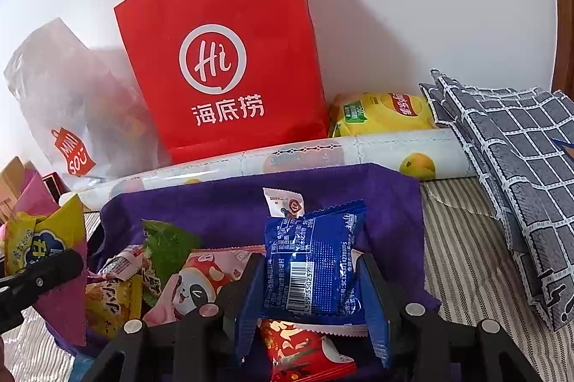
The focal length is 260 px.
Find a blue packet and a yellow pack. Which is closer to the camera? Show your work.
Blue packet: at (311, 281), depth ≈ 10.6 cm
Yellow pack: at (389, 112), depth ≈ 31.9 cm
Compare the depths: 10.6 < 31.9
Closer to the camera: blue packet
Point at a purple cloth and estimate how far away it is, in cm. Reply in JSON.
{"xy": [226, 212], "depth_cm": 27.3}
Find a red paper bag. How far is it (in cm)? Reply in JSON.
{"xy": [219, 39], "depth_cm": 23.2}
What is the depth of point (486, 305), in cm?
15.6
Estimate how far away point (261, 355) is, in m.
0.16
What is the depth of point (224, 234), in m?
0.25
